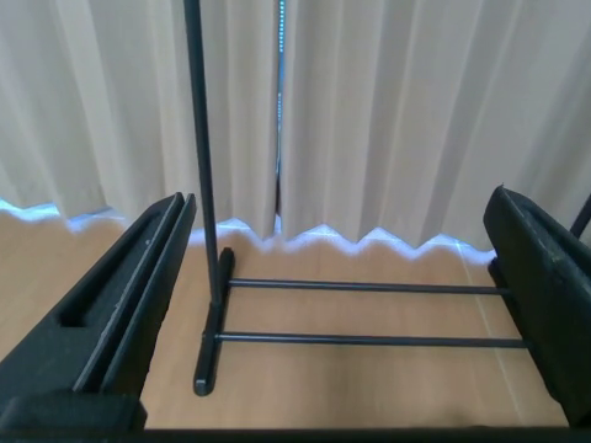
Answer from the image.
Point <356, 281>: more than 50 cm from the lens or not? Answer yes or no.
Yes.
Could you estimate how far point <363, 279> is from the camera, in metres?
1.102
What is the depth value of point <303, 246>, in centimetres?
119.1
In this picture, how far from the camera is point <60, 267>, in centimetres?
113.8
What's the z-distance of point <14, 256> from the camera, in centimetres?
116.6
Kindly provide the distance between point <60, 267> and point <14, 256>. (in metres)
0.154
